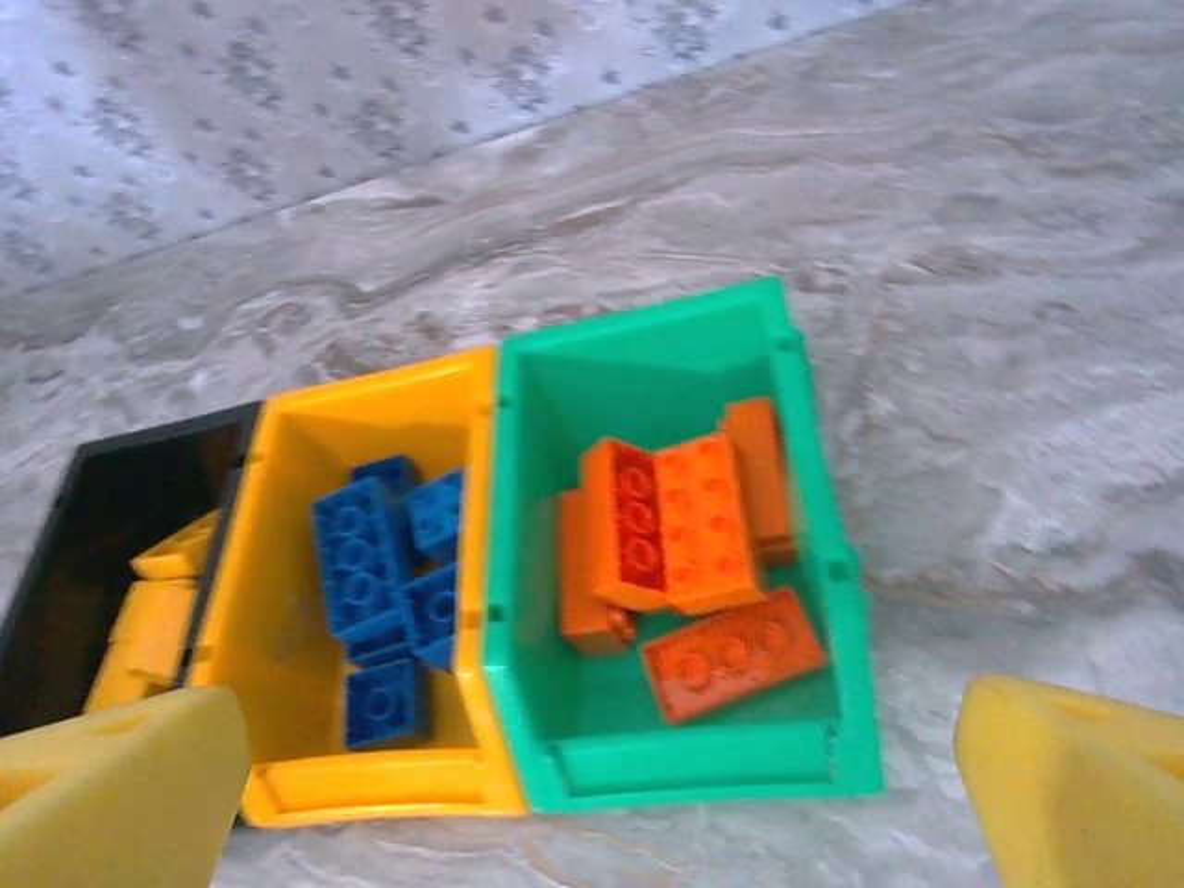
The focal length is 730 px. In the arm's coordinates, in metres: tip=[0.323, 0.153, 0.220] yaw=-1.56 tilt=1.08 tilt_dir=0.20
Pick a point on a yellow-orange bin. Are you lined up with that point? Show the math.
Yellow-orange bin: at (265, 646)
Where the gripper would land if it went straight down: (800, 852)
Error right in the image ~ -0.196 m
Error up in the image ~ 0.079 m
Image right, in the arm's axes = (cos(yaw), sin(yaw)) = (cos(-1.56), sin(-1.56)) = (0.011, -1.000)
Image up, in the arm's axes = (-sin(yaw), cos(yaw)) = (1.000, 0.011)
Move = error right * image right + error up * image up = -0.196 * (0.011, -1.000) + 0.079 * (1.000, 0.011) = (0.077, 0.197) m
Goal = tip + move = (0.323, 0.153) + (0.077, 0.197) = (0.400, 0.350) m
Distance to move = sqrt(0.077**2 + 0.197**2) = 0.212 m
Lined up (within 0.02 m)? 0.212 >= 0.02, so no
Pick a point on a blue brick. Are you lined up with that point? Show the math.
Blue brick: at (383, 694)
Where the gripper would land if it went straight down: (800, 852)
Error right in the image ~ -0.160 m
Error up in the image ~ 0.065 m
Image right, in the arm's axes = (cos(yaw), sin(yaw)) = (cos(-1.56), sin(-1.56)) = (0.011, -1.000)
Image up, in the arm's axes = (-sin(yaw), cos(yaw)) = (1.000, 0.011)
Move = error right * image right + error up * image up = -0.160 * (0.011, -1.000) + 0.065 * (1.000, 0.011) = (0.063, 0.161) m
Goal = tip + move = (0.323, 0.153) + (0.063, 0.161) = (0.386, 0.314) m
Distance to move = sqrt(0.063**2 + 0.161**2) = 0.173 m
Lined up (within 0.02 m)? 0.173 >= 0.02, so no
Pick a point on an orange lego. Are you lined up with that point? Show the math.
Orange lego: at (737, 652)
Where the gripper would land if it went straight down: (800, 852)
Error right in the image ~ -0.010 m
Error up in the image ~ 0.067 m
Image right, in the arm's axes = (cos(yaw), sin(yaw)) = (cos(-1.56), sin(-1.56)) = (0.011, -1.000)
Image up, in the arm's axes = (-sin(yaw), cos(yaw)) = (1.000, 0.011)
Move = error right * image right + error up * image up = -0.010 * (0.011, -1.000) + 0.067 * (1.000, 0.011) = (0.067, 0.011) m
Goal = tip + move = (0.323, 0.153) + (0.067, 0.011) = (0.390, 0.164) m
Distance to move = sqrt(0.067**2 + 0.011**2) = 0.068 m
Lined up (within 0.02 m)? 0.068 >= 0.02, so no
